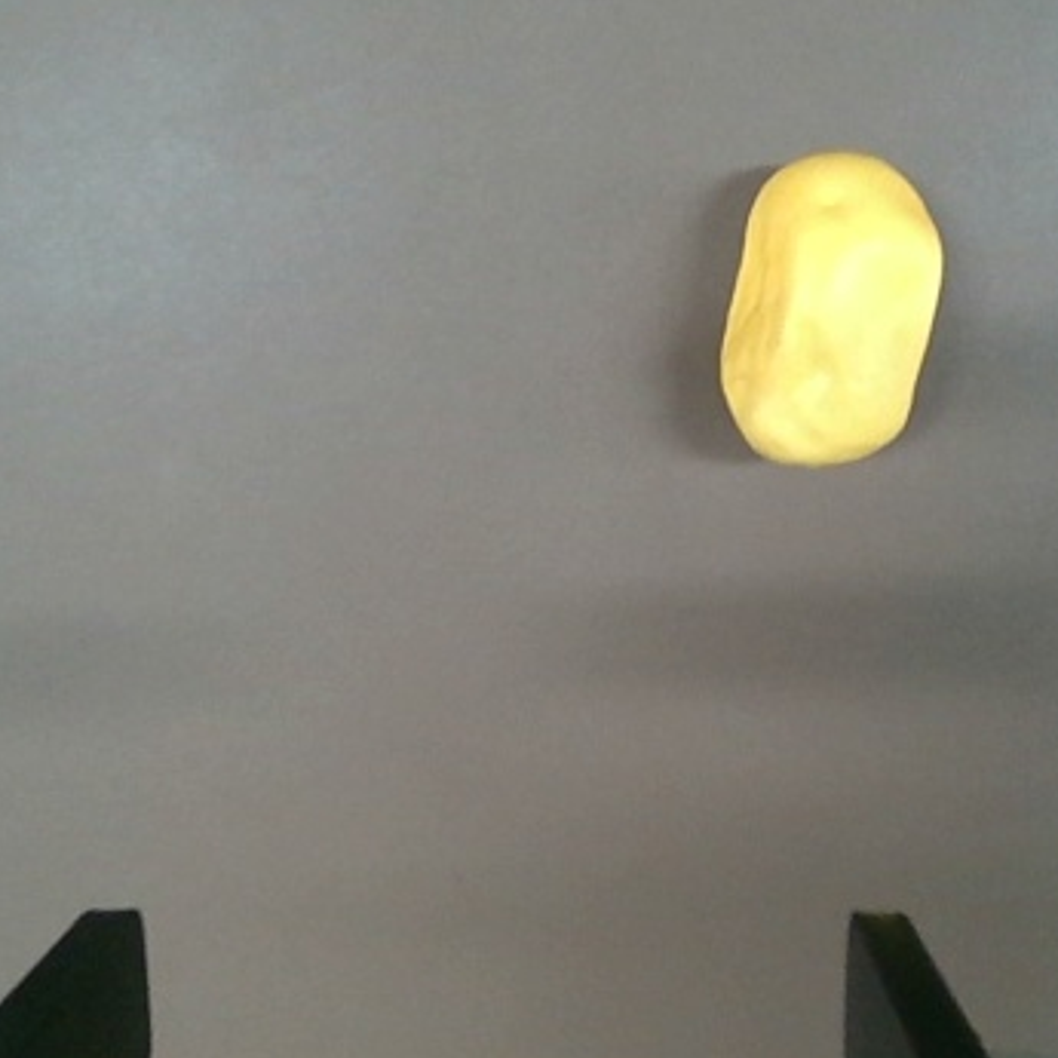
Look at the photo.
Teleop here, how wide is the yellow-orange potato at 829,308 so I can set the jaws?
6cm

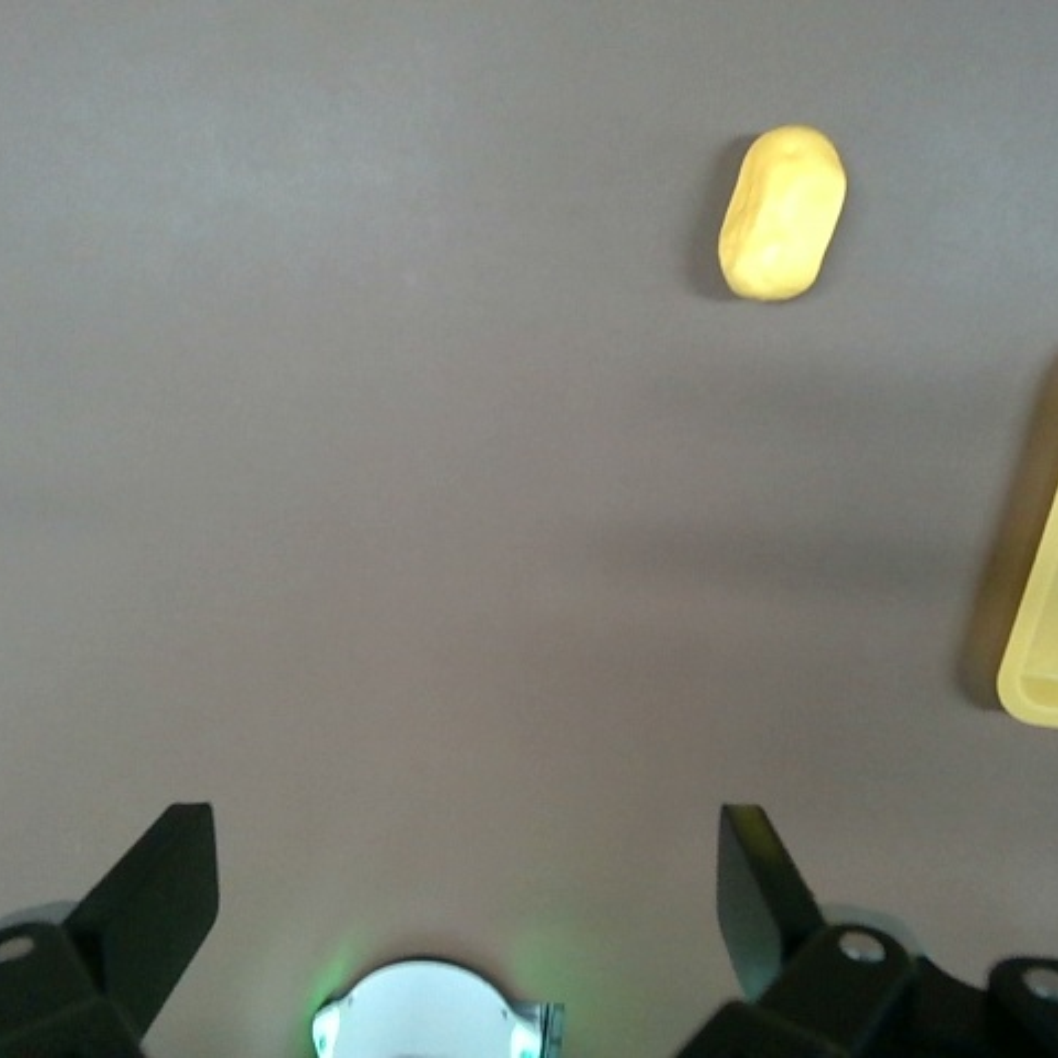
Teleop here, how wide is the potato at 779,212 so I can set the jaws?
6cm

